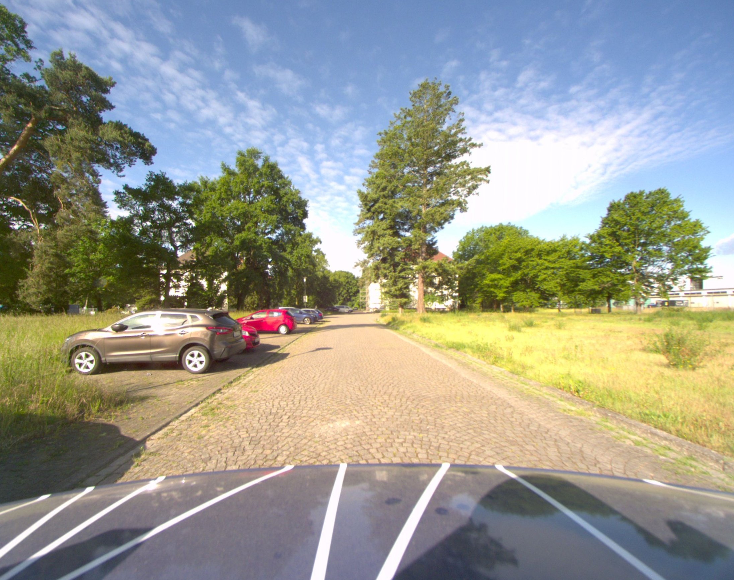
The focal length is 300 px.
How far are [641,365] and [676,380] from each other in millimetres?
1565

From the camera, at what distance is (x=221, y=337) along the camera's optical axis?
7180 mm

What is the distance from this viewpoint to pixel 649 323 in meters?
21.4

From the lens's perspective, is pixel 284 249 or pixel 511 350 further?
pixel 284 249

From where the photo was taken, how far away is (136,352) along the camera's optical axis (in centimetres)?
670

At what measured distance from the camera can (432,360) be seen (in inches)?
362

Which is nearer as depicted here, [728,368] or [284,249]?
[728,368]

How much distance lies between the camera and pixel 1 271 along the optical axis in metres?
21.1

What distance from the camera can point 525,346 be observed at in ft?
36.6

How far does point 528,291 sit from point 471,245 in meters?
21.1

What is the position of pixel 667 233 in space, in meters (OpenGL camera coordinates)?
(25.09, 4.63, -28.01)

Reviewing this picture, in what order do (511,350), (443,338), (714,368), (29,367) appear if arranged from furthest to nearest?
(443,338) → (511,350) → (714,368) → (29,367)

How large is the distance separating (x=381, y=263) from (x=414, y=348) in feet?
96.8

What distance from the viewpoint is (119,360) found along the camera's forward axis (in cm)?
666

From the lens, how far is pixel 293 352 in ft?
36.6

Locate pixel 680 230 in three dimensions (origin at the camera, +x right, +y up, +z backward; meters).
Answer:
(25.27, 4.71, -27.09)

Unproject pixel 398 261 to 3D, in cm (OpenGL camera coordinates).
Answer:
(389, 356, -3910)

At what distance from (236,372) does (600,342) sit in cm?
1403

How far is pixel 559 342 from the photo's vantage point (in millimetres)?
12545

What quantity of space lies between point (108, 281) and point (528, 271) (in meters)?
60.9

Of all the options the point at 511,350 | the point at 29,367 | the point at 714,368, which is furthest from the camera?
the point at 511,350

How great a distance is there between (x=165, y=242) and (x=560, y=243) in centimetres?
4649

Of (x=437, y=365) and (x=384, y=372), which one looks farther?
(x=437, y=365)
